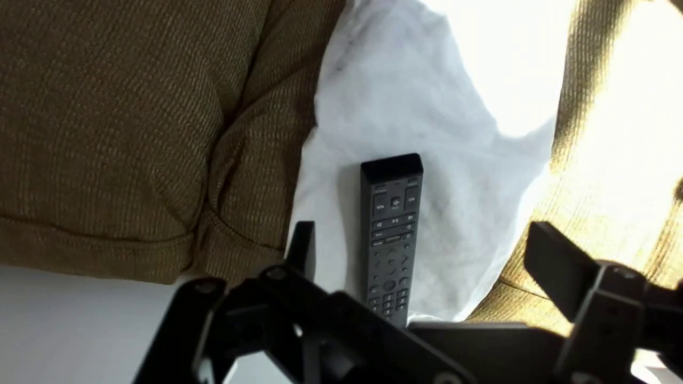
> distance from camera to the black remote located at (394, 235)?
30.2 centimeters.
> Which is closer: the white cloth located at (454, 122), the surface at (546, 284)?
The surface at (546, 284).
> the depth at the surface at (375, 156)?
28.9 centimeters.
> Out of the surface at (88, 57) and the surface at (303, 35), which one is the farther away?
The surface at (303, 35).
